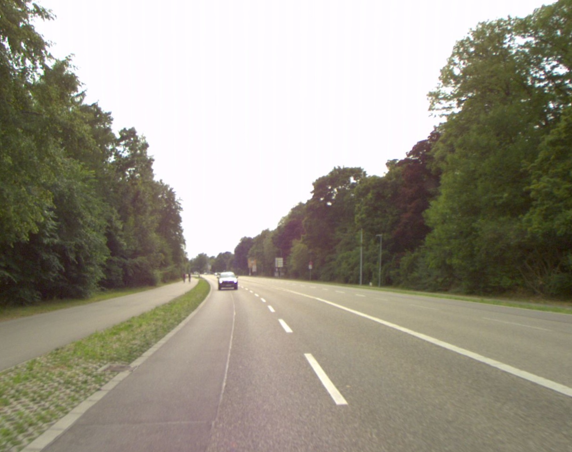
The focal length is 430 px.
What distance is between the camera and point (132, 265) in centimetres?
3590

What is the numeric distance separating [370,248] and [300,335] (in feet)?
151

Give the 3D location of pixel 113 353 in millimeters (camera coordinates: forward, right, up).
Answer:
(8406, -3635, -2659)

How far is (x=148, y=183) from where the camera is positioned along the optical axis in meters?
52.6

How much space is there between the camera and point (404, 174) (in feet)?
142

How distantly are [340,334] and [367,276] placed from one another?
43.9m

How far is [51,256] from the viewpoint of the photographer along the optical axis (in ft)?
62.2

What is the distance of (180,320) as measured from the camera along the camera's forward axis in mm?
14644

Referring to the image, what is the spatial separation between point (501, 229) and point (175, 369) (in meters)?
22.8

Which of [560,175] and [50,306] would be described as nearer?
[50,306]

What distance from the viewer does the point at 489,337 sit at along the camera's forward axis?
32.6 feet

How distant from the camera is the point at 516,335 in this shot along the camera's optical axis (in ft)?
34.1

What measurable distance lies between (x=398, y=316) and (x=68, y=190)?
1641 cm

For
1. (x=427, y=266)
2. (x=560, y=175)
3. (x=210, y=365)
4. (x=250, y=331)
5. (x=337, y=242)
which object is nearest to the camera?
(x=210, y=365)

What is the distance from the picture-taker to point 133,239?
37095 mm

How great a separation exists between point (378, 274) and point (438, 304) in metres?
28.3

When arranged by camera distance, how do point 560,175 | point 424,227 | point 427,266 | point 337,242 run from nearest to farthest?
point 560,175
point 427,266
point 424,227
point 337,242

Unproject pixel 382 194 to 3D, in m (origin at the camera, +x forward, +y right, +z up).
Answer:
(50.84, 10.48, 3.29)

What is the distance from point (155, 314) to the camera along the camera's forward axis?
52.0 ft

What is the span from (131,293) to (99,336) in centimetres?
2172

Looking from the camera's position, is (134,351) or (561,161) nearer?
(134,351)

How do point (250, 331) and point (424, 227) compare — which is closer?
point (250, 331)

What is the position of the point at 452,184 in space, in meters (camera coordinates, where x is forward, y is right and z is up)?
(29.42, 10.37, 2.43)
